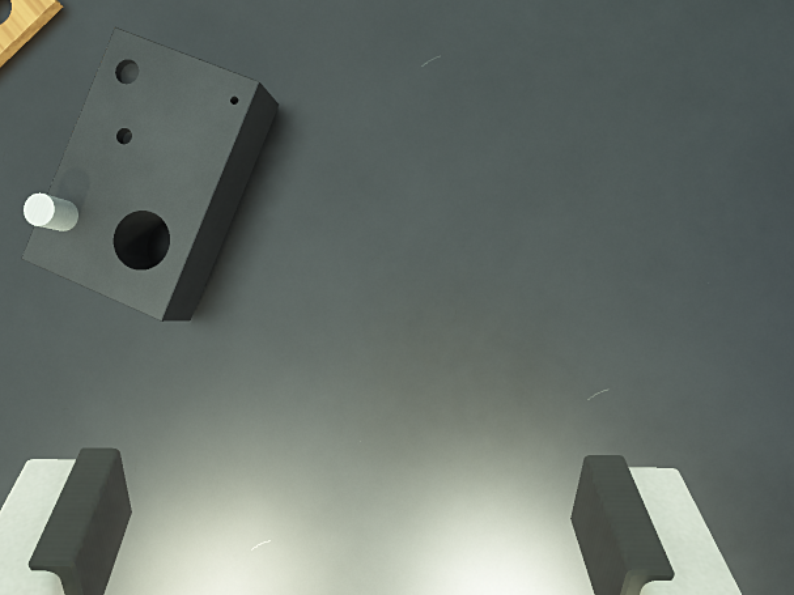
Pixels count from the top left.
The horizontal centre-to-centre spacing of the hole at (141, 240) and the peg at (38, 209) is 4 cm.
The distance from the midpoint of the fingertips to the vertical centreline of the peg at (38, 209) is 20 cm.
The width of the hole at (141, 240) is 3 cm.
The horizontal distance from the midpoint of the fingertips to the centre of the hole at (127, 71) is 21 cm.
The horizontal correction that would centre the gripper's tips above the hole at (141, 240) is 16 cm.
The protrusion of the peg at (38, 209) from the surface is 2 cm.
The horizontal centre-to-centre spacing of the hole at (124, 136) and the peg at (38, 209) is 5 cm.
